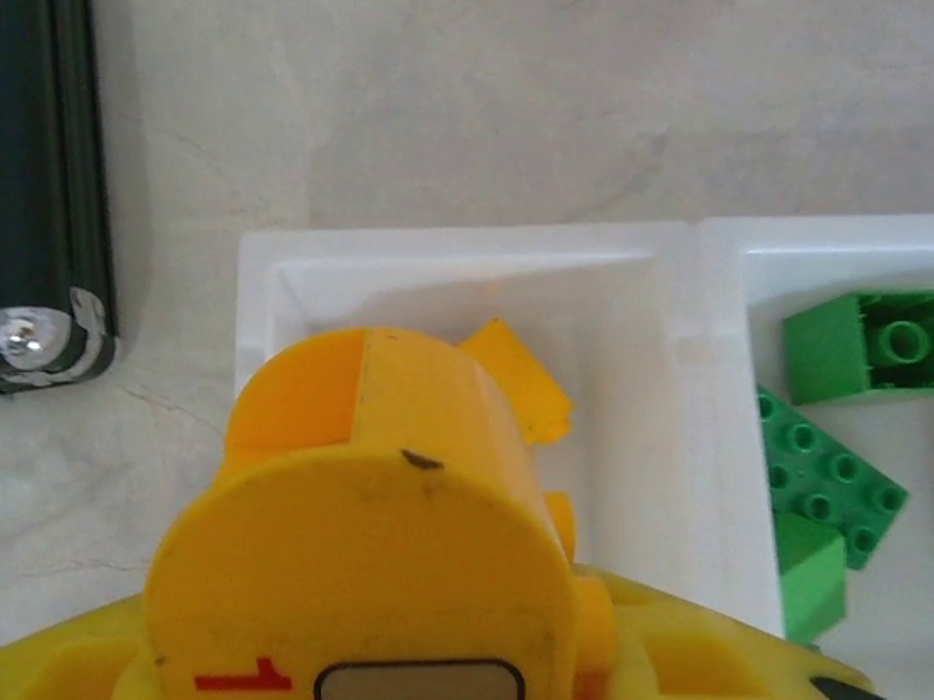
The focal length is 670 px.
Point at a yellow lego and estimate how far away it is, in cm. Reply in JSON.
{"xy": [373, 596], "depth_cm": 5.8}
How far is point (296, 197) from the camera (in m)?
0.262
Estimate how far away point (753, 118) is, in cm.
26.2
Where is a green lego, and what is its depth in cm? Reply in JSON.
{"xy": [820, 480], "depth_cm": 21.6}
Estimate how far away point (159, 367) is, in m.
0.252
